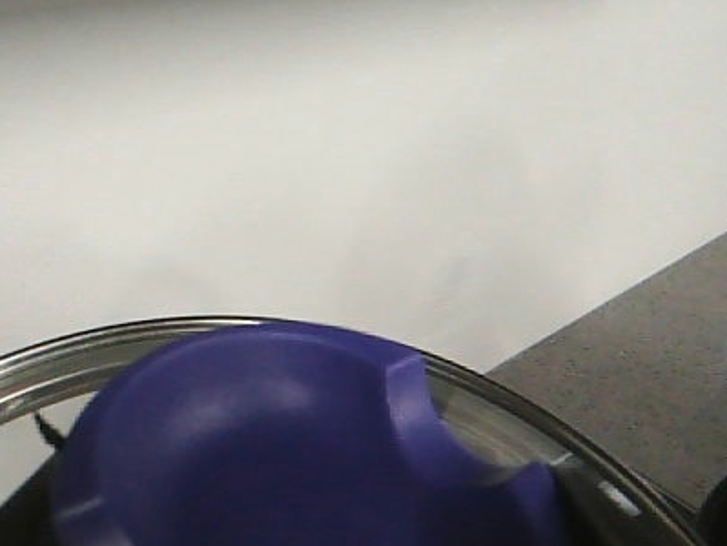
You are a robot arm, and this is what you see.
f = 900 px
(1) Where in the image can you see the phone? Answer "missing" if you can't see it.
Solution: missing
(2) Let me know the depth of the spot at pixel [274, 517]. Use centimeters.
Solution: 11.2 centimetres
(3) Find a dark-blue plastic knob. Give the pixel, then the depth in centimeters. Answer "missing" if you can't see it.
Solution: [308, 532], 11.1 centimetres
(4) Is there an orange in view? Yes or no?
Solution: No
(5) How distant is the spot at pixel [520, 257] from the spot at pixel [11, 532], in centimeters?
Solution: 46.2 centimetres
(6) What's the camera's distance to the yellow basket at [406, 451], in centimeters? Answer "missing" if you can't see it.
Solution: missing
